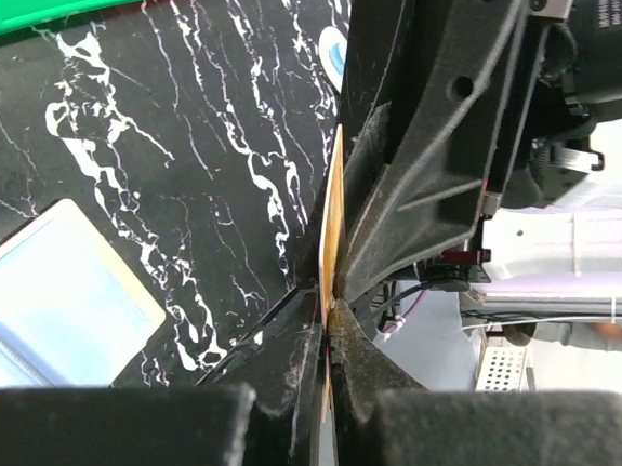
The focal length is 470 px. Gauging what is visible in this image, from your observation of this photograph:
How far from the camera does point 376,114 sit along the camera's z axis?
16.7 centimetres

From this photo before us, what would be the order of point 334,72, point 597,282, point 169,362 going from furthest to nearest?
point 597,282 > point 334,72 > point 169,362

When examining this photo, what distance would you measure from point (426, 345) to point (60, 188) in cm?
57.2

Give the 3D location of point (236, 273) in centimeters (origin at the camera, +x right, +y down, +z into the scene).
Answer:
(-6.2, 3.4, 39.7)

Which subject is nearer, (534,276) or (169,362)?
(169,362)

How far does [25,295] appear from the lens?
0.852 feet

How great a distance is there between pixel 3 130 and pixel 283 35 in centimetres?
29.0

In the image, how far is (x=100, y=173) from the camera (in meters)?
0.306

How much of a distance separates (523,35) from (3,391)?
194mm

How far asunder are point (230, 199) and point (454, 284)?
26.1 centimetres

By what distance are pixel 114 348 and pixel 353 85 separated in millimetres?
226

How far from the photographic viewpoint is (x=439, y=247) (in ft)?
0.602

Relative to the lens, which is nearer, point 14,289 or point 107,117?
point 14,289

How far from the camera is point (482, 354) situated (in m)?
0.933

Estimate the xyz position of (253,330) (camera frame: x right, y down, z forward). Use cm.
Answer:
(-5.0, 8.5, 41.1)

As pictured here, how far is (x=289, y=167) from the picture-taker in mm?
467

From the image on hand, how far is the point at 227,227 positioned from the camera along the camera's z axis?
39.3 cm

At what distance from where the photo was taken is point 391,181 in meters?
0.155

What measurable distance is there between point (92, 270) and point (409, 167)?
22.0 cm

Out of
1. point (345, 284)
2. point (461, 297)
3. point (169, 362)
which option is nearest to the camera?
point (345, 284)

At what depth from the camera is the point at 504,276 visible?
47.1 cm

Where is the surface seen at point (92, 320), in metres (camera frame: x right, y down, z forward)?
(-0.132, 0.053, 0.288)

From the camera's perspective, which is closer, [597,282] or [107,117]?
[107,117]
